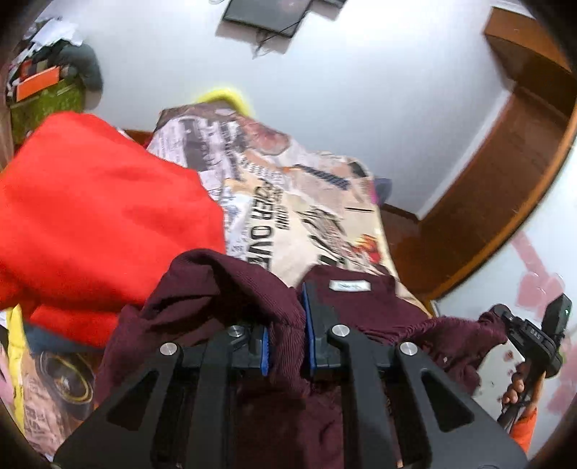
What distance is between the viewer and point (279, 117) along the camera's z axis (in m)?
1.22

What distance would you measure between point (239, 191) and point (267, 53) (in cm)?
98.7

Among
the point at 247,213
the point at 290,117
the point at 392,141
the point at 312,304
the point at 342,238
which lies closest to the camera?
the point at 312,304

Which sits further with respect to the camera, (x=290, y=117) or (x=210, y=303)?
(x=290, y=117)

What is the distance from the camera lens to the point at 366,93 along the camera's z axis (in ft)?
3.72

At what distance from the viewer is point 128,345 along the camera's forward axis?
0.09 metres

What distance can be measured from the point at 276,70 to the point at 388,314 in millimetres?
1257

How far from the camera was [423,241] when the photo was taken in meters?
1.93

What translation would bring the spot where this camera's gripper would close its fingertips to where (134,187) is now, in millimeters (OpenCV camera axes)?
(-130, -74, 20)

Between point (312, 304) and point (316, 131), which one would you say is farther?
point (316, 131)

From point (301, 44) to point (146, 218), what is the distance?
1258 millimetres

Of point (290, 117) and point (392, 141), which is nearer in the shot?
point (290, 117)

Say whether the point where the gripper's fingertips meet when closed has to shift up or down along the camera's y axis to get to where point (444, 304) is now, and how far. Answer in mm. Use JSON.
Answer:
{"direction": "down", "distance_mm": 418}

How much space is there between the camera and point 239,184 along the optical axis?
466 mm

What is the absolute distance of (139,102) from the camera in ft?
3.01

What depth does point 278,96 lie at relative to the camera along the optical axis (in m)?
1.11

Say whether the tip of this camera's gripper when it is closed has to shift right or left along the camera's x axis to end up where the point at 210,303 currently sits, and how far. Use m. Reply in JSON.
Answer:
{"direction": "left", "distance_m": 0.043}

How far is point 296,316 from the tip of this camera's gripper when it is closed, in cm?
4.4

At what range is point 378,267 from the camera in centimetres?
55.2

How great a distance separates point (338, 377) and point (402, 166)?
74.26 inches

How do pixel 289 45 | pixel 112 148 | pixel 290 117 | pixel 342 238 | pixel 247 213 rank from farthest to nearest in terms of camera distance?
pixel 290 117 > pixel 289 45 > pixel 342 238 > pixel 247 213 > pixel 112 148

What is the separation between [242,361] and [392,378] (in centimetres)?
5.4

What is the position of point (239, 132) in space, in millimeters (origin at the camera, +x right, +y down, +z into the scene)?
(-136, -271, 546)

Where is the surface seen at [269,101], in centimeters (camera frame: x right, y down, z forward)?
(-11.8, -76.9, 113.3)

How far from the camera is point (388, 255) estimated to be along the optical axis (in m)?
0.66

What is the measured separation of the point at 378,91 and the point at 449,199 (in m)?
1.25

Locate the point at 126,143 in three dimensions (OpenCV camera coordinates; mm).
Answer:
(-172, -95, 172)
